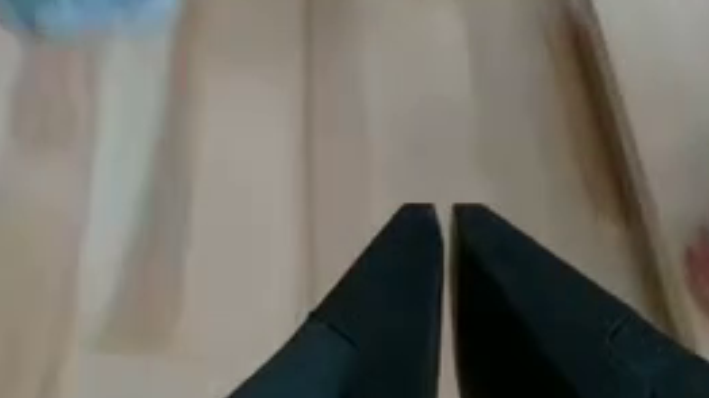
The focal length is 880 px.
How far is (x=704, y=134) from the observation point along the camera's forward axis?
0.43m

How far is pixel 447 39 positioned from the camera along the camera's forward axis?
0.49m

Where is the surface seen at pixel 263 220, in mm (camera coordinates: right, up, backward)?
(-41, -9, -404)

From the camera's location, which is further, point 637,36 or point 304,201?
point 637,36

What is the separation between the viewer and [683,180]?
0.41 m

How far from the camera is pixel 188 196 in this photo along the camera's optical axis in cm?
40.4

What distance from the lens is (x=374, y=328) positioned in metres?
0.07

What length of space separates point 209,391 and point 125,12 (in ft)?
0.54

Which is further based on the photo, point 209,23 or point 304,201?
point 209,23

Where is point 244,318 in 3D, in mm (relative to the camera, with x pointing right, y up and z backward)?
(-45, -49, -377)

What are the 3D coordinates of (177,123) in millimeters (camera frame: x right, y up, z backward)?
(-85, 37, -423)

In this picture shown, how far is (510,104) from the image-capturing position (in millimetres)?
474

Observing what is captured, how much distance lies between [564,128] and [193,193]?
0.659 feet

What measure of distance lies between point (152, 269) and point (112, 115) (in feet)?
0.28

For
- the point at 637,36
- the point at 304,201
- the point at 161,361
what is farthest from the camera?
the point at 637,36

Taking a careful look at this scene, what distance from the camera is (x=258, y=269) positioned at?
390mm

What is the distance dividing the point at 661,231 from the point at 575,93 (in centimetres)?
12.2

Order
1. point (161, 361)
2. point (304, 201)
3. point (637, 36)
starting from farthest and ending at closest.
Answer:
point (637, 36)
point (304, 201)
point (161, 361)

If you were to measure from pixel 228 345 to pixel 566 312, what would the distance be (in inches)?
12.01

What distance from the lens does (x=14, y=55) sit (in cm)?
42.6

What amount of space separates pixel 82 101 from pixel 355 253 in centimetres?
14.9

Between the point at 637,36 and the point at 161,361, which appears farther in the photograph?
the point at 637,36

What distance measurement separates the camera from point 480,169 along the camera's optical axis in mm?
445
